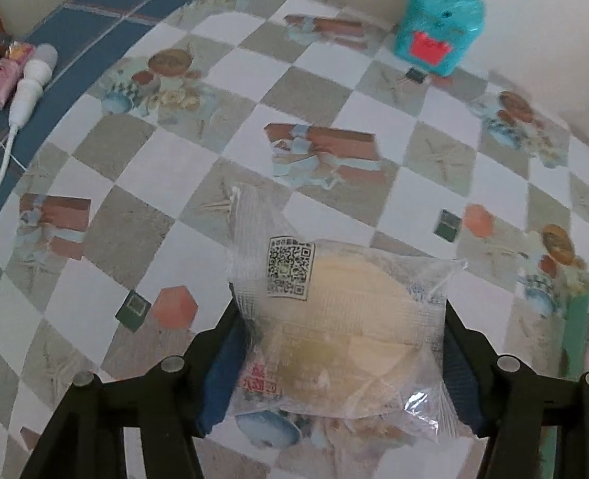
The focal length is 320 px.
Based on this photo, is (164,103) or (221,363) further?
(164,103)

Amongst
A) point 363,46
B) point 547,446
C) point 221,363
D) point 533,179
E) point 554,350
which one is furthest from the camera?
point 363,46

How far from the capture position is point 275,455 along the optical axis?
176mm

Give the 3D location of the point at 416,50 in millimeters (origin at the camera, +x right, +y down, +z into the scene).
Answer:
(123, -199, 278)

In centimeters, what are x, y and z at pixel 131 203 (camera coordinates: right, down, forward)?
(-12.6, -2.6, 22.5)

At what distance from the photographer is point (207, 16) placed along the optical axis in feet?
1.00

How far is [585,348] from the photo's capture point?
174mm

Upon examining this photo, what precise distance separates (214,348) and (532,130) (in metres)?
0.39

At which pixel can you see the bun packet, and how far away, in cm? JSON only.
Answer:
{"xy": [339, 330], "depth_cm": 9.6}

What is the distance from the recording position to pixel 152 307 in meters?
0.20

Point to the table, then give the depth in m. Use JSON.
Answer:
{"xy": [234, 110], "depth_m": 0.259}

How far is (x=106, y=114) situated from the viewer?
0.825 ft

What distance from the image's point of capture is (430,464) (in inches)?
6.85

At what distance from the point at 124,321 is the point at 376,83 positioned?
0.990 feet

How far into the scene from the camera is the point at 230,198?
23.1 centimetres

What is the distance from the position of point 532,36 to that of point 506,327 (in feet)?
1.08

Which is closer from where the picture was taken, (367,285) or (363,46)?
(367,285)

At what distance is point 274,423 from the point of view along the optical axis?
183mm

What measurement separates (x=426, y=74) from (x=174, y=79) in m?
0.26
